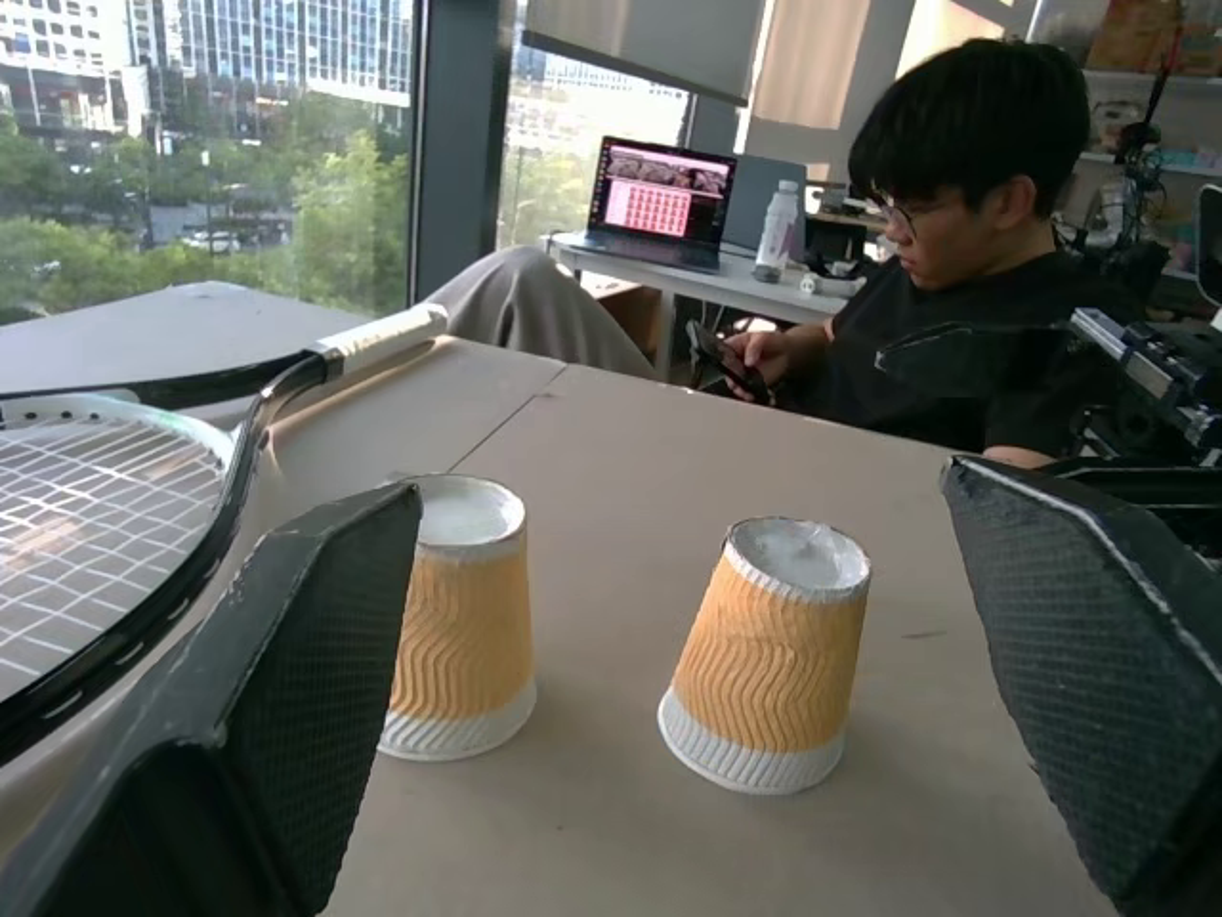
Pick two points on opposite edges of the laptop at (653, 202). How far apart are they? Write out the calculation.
Physical size ≈ 29.8 cm
Edges: (592, 191), (727, 216)
Size in pixels = √((727 - 592)² + (216 - 191)²) = 137 px
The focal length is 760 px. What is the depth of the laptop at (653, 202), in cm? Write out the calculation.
Distance from the camera = focal length × physical size / size in pixels = 760 × 29.8 / 137 = 165.3 cm
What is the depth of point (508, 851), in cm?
24.1
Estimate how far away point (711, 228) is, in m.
1.630
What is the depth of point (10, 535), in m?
0.334
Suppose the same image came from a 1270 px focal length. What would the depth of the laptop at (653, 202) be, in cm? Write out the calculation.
Distance from the camera = focal length × physical size / size in pixels = 1270 × 29.8 / 137 = 276.2 cm
